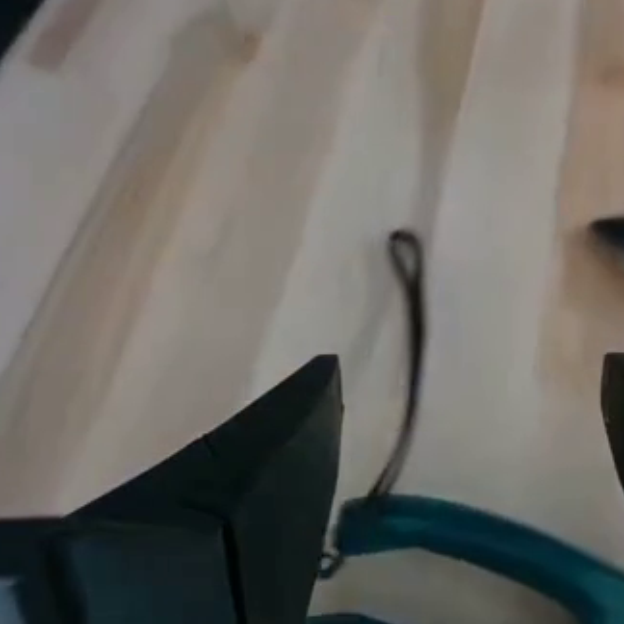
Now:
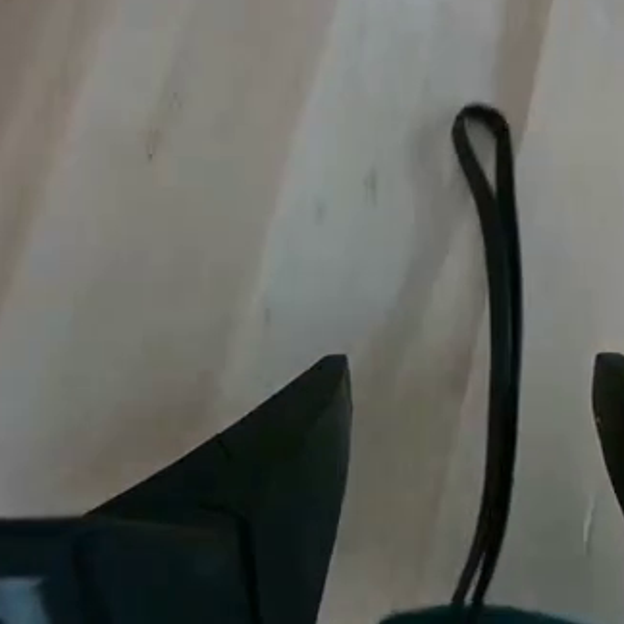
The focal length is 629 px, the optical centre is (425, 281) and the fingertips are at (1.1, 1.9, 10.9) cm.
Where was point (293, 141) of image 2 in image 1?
[292, 253]
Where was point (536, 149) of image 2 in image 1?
[439, 253]
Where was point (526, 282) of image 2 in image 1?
[432, 333]
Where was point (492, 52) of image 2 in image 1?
[410, 200]
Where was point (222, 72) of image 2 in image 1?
[252, 216]
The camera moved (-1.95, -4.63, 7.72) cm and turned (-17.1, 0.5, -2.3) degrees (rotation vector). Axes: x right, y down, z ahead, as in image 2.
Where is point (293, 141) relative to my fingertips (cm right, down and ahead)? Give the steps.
Same point in image 1: (292, 253)
Lens distortion: small
Without the rotation = (292, 253) rotated by (17.1, -0.5, 2.3) degrees = (283, 50)
Parallax in y = 50 - 141 = -91 px
Pixels from centre = 50 - 281 = -231 px
Depth = (focal length × move down - pixels from centre × move ahead) / parallax = (629 × (-4.63) - (-231) × 7.72) / (-91) = (-2912.27 - (-1783.32)) / (-91) = -1128.95 / (-91) = 12.4 cm
Right of the camera = (x - centre x) × depth / focal length = (293 - 425) × 12.4 / 629 = -2.6 cm
Down from the camera = (y - centre y) × depth / focal length = (141 - 281) × 12.4 / 629 = -2.8 cm
Offset = (right, down, depth) - fingertips = (-2.6, -2.8, 12.4) - (1.1, 1.9, 10.9) = (-3.7, -4.7, 1.5) cm
Would the fingertips close on that exact spot? no
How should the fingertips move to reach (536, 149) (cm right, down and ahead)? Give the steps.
Same point in image 1: (439, 253)
Lens distortion: small
Without the rotation = (439, 253) rotated by (17.1, -0.5, 2.3) degrees = (439, 57)
Parallax in x = 439 - 536 = -97 px
Pixels from centre = 439 - 425 = 14 px
Depth = (focal length × move right - pixels from centre × move ahead) / parallax = (629 × (-1.95) - 14 × 7.72) / (-97) = (-1226.55 - 108.08) / (-97) = -1334.63 / (-97) = 13.8 cm
Right of the camera = (x - centre x) × depth / focal length = (536 - 425) × 13.8 / 629 = 2.4 cm
Down from the camera = (y - centre y) × depth / focal length = (149 - 281) × 13.8 / 629 = -2.9 cm
Offset = (right, down, depth) - fingertips = (2.4, -2.9, 13.8) - (1.1, 1.9, 10.9) = (1.3, -4.8, 2.9) cm
Would the fingertips close on that exact spot? no
